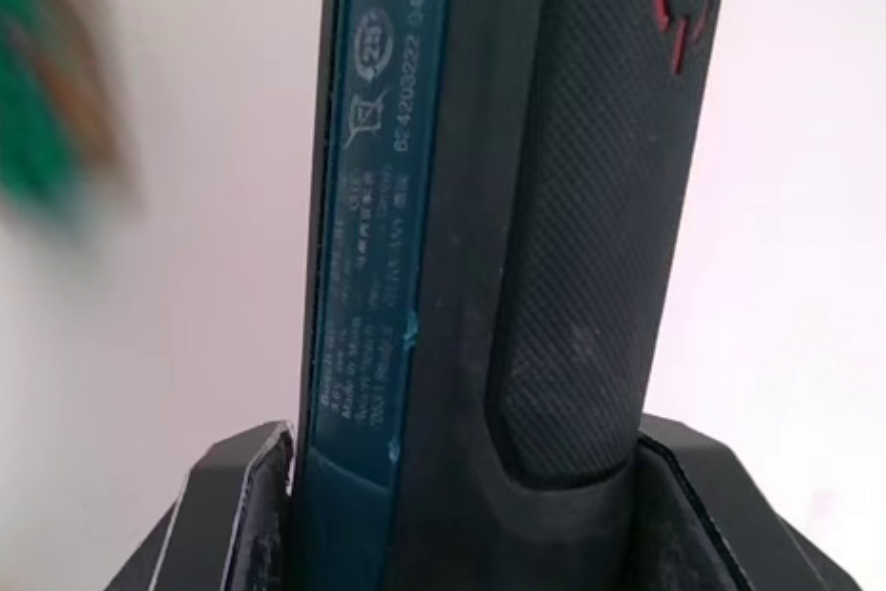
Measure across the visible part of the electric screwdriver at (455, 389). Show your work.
Real size ≈ 3.4 cm
Opposite edges: (305, 379), (640, 402)
Size in the image = √((640 − 305)² + (402 − 379)²) = 336 px
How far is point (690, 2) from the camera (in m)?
0.065
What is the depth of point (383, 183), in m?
0.066
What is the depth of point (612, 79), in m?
0.063
